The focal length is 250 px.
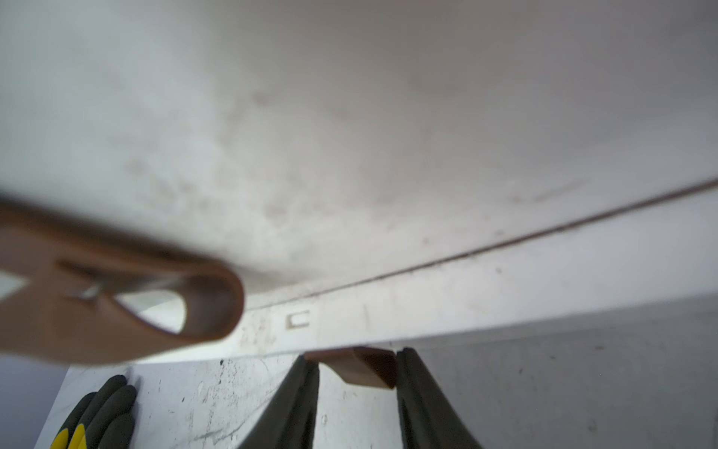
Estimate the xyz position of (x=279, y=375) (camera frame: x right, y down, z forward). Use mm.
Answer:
(-49, 94, 164)

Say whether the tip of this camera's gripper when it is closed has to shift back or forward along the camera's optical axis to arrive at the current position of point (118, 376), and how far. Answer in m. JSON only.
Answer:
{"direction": "forward", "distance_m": 0.159}

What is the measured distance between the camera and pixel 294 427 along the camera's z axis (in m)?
0.069

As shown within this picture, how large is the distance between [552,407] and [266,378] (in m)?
0.156

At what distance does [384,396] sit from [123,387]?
0.908ft

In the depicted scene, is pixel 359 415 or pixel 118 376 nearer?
pixel 359 415

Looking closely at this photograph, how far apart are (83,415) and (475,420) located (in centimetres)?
34.3

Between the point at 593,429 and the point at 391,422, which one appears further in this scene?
the point at 391,422

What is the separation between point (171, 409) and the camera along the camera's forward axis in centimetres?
21.0

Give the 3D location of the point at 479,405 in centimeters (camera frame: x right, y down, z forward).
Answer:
(5.1, 7.1, 10.4)

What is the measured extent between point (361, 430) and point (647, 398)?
110 mm

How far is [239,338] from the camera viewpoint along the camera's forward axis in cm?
10.0

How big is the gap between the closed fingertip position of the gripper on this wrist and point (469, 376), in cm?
5.2

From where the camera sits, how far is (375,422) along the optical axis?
0.122 metres

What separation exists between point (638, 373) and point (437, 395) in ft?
0.241

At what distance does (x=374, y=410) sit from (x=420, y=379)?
0.065 meters

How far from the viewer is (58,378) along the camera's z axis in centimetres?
38.8

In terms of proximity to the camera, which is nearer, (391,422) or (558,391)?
(558,391)

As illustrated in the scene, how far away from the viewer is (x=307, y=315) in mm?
89

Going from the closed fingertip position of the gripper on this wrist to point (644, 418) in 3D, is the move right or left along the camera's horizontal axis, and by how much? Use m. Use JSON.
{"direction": "right", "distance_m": 0.092}

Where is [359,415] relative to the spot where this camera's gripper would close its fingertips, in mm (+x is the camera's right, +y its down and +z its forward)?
(2, 42, 32)

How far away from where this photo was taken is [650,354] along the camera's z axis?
8.4 centimetres

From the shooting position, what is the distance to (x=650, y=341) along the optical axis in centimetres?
8.5

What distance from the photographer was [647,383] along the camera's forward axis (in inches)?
3.25

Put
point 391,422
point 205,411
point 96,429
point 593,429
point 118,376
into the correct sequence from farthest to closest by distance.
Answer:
point 118,376 → point 96,429 → point 205,411 → point 391,422 → point 593,429

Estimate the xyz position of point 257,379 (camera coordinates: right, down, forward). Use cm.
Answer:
(-6.6, 10.2, 17.2)

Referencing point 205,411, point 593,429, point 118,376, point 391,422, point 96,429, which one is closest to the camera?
point 593,429
